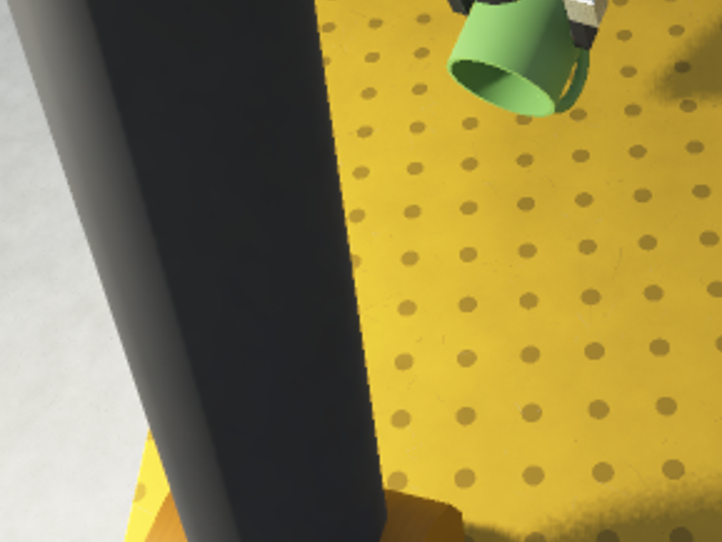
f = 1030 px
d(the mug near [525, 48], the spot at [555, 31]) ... 2.5 centimeters.
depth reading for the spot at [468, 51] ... 65.8 centimeters.
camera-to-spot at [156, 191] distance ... 29.9 centimeters.
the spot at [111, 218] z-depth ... 31.3 centimeters.
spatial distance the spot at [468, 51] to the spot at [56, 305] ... 146.7 centimeters.
